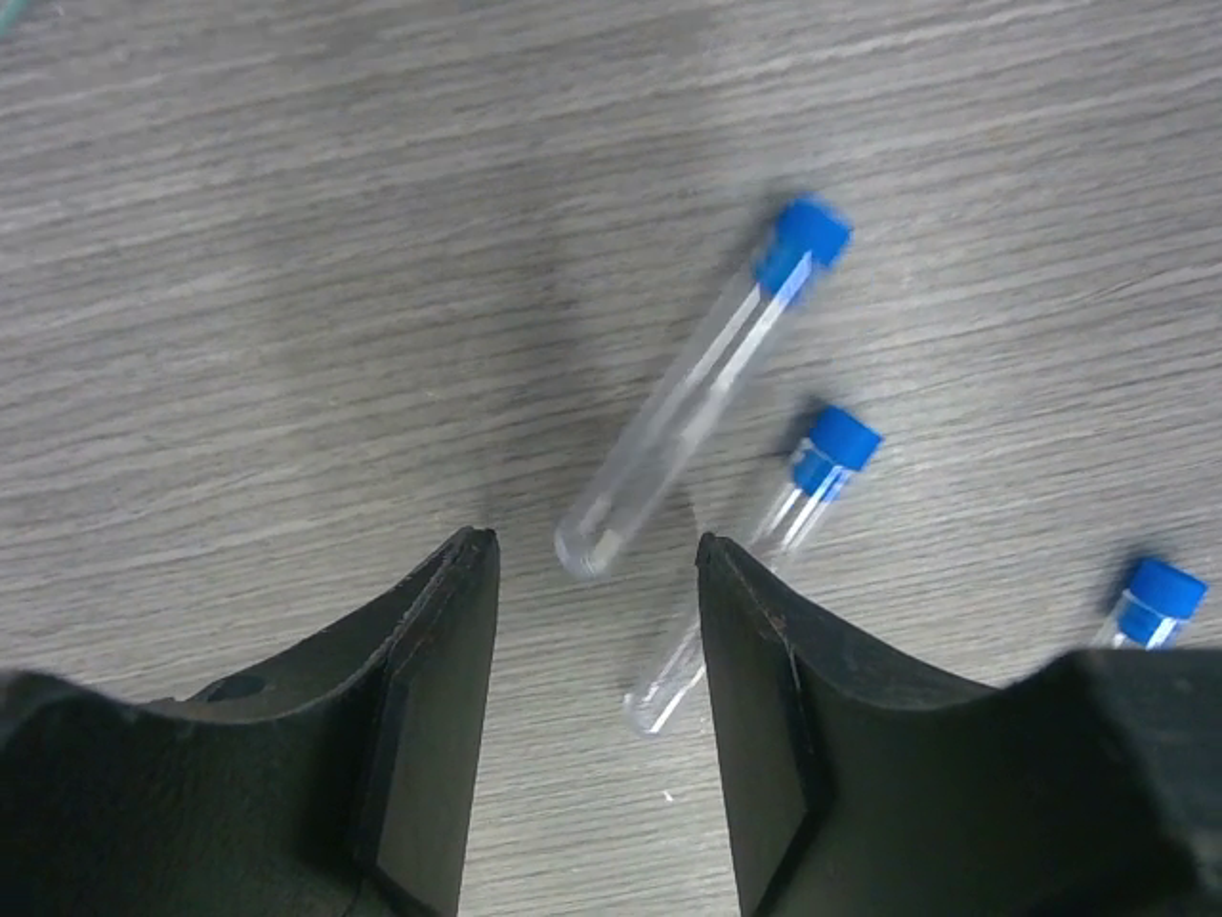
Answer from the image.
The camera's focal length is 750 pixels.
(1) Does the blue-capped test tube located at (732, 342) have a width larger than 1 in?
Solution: No
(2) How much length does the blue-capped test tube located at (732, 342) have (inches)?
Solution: 3.5
